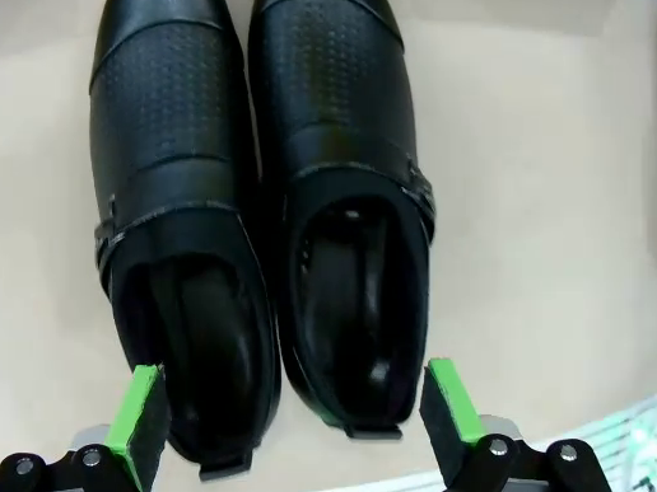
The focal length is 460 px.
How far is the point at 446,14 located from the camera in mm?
260

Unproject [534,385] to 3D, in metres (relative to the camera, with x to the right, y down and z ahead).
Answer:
(0.161, 0.108, 0.324)

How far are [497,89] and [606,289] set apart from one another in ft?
0.59

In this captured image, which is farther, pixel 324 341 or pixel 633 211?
pixel 633 211

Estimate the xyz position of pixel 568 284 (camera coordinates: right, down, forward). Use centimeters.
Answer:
(17.9, 2.8, 31.3)

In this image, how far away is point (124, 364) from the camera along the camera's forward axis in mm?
263

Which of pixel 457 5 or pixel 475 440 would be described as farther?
pixel 457 5

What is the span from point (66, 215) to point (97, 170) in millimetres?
69

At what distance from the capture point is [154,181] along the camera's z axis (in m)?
0.17

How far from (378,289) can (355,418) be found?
60mm

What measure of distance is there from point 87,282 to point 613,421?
25.94 inches

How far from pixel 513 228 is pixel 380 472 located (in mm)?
198

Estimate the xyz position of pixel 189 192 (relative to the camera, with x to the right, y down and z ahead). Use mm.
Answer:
(-51, -20, 165)

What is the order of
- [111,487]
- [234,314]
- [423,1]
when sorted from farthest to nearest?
[423,1], [234,314], [111,487]

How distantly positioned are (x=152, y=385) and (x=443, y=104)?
0.23 m

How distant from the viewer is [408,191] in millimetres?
178

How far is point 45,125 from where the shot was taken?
8.97 inches

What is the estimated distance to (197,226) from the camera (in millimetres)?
160

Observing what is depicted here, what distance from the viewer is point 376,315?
0.614 feet

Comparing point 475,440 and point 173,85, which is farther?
point 173,85

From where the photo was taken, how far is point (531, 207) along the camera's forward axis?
0.29 meters

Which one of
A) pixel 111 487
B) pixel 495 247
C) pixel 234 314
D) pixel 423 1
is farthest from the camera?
pixel 495 247

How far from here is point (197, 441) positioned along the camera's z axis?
0.18 metres
